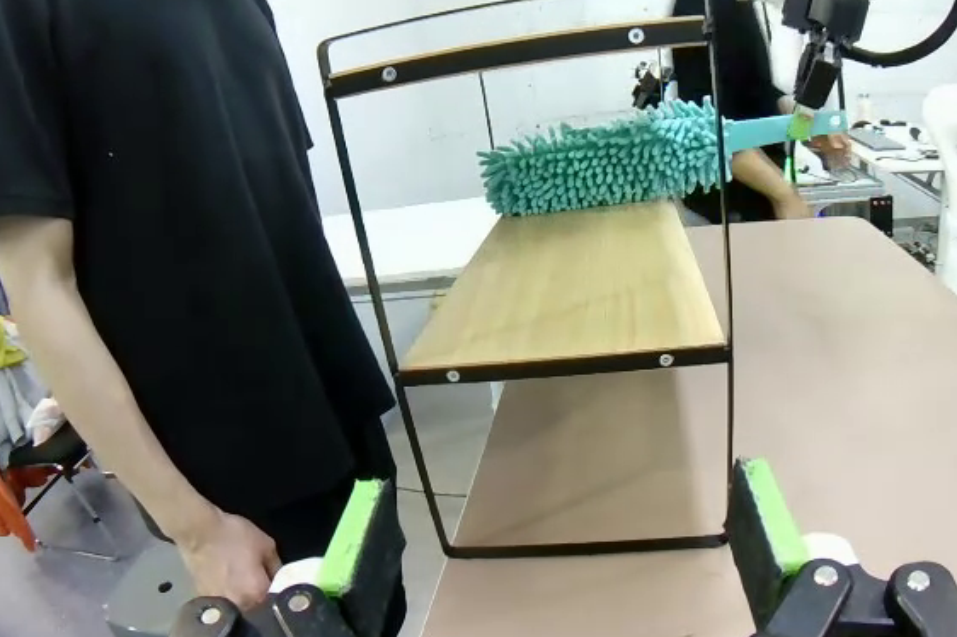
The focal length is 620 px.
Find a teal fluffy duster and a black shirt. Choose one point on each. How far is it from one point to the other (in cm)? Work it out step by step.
Teal fluffy duster: pixel (659, 154), depth ≈ 64.5 cm
Black shirt: pixel (137, 116), depth ≈ 37.6 cm
Difference in the image plane ≈ 43.2 cm
Depth difference = 64.5 − 37.6 = 26.9 cm
Distance = √(difference in the image plane² + depth difference²) = √(43.2² + 26.9²) = 50.9 cm
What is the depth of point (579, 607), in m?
0.367
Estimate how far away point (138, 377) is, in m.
0.406
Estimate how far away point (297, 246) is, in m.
0.560
